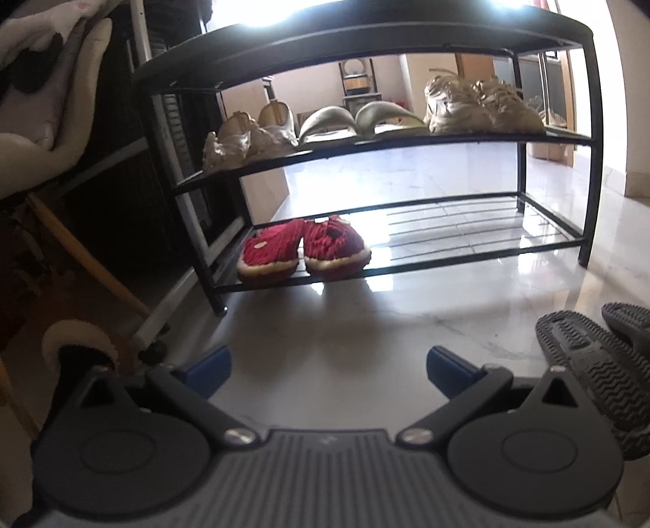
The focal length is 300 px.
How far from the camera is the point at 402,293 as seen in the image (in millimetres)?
513

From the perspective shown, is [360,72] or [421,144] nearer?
[421,144]

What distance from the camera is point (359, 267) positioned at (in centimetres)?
48.6

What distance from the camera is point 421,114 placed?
2.233 meters

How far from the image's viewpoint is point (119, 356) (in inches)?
16.22

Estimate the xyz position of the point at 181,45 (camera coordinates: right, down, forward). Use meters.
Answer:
(-0.213, -0.339, 0.308)

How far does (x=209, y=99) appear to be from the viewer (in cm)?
60.6

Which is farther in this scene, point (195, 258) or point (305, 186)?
point (305, 186)

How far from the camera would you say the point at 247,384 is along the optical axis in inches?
15.75

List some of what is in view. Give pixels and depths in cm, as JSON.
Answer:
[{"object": "black shoe rack", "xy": [365, 41], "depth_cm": 43.8}]

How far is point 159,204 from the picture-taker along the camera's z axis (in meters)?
0.602

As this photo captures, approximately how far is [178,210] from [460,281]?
0.502 metres

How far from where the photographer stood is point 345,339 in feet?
1.457

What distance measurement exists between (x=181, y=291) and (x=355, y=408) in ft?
1.297

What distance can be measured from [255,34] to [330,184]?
984 millimetres

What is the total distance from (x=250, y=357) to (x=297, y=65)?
0.609m

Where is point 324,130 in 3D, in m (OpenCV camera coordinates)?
(-0.003, -0.227, 0.432)

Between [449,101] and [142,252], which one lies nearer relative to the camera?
[449,101]
